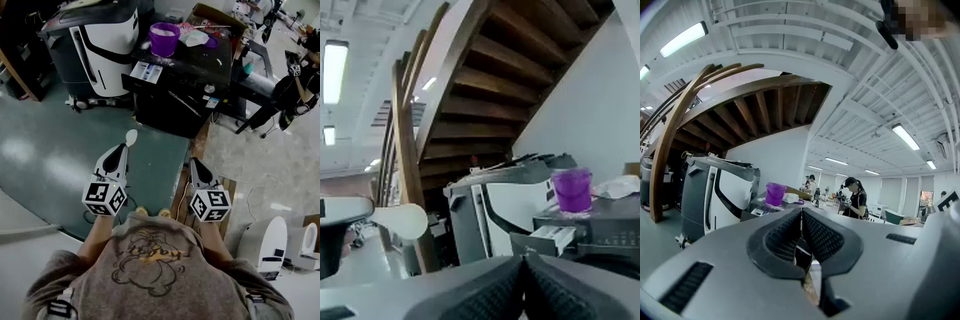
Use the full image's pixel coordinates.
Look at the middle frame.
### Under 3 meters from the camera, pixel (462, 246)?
yes

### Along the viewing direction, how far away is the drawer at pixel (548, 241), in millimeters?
around 586 millimeters

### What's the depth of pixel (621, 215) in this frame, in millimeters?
around 502 millimeters

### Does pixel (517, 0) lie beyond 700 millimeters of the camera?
yes

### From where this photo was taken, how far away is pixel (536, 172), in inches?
around 43.9 inches

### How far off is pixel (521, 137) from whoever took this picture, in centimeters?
around 245.0 centimeters

